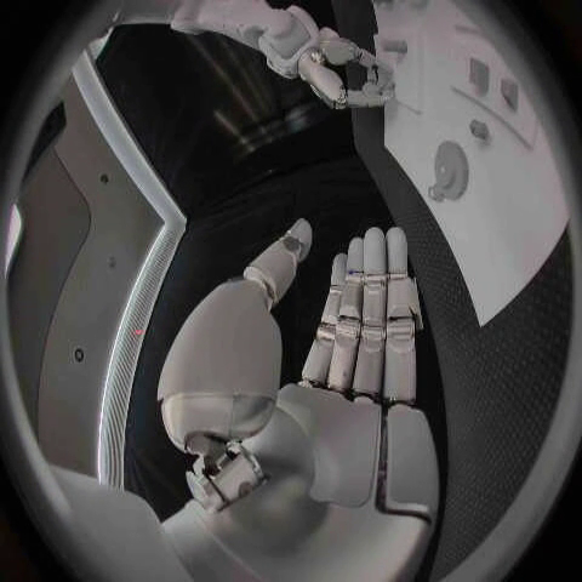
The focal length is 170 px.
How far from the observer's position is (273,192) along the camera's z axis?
1.282 m

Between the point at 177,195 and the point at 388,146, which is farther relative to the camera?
the point at 177,195

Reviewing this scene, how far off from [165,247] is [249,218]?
1.232 meters

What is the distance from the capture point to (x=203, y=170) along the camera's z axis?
133.7 cm

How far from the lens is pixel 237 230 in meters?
1.293

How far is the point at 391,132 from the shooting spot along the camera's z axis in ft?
0.838

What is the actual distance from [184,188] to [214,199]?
392mm

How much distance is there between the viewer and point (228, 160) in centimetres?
124.3

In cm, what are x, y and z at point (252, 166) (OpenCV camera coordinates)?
(-35.6, -88.9, 128.6)

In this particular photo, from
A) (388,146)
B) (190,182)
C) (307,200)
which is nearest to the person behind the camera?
(388,146)

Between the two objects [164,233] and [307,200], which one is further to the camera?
[164,233]

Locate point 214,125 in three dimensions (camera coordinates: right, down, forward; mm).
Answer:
(-615, -1039, 951)

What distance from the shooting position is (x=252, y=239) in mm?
1157

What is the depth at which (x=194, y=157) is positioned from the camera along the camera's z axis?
120.9 centimetres

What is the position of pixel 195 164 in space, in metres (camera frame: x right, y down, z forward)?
(-0.956, -1.006, 1.279)

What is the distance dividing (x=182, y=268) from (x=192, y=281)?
34.6 cm

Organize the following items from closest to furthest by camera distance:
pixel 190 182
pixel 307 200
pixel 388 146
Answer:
pixel 388 146, pixel 307 200, pixel 190 182

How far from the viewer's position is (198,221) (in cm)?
178.4

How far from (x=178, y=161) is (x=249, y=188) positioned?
2.642 ft

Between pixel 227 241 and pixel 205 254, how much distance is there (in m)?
0.284

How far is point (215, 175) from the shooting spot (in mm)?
1385

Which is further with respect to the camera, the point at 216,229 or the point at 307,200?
the point at 216,229

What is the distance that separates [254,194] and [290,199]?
0.461 meters
